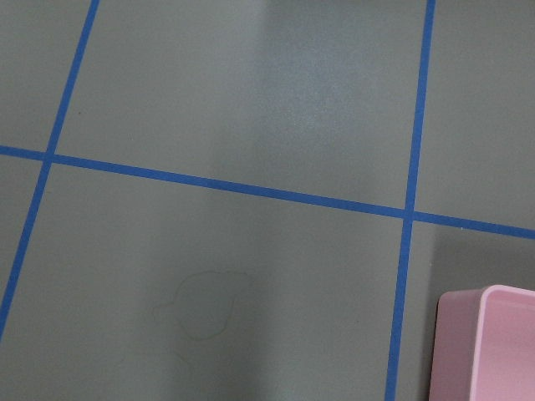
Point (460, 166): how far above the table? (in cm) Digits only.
0.0
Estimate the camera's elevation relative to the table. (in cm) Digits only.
41.4
